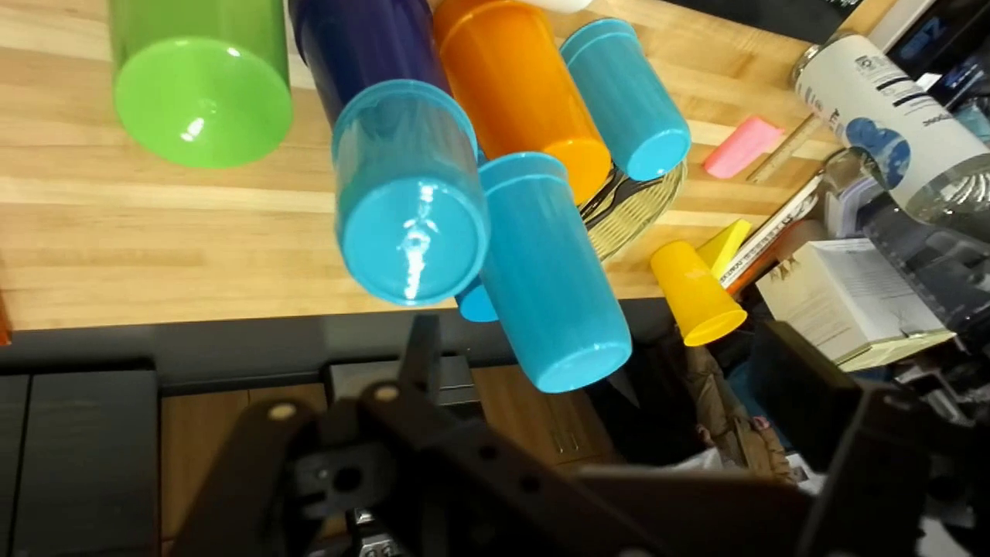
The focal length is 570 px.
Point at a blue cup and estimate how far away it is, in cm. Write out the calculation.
Pixel: (558, 310)
Opposite edges: (497, 159), (587, 385)
Apparent span = √((587 - 497)² + (385 - 159)²) = 243 px
True span ≈ 12.7 cm
Depth = focal length · true span / apparent span = 570 · 12.7 / 243 = 29.8 cm
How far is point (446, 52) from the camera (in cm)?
37.2
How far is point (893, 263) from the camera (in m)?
0.75
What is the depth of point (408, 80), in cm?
28.2
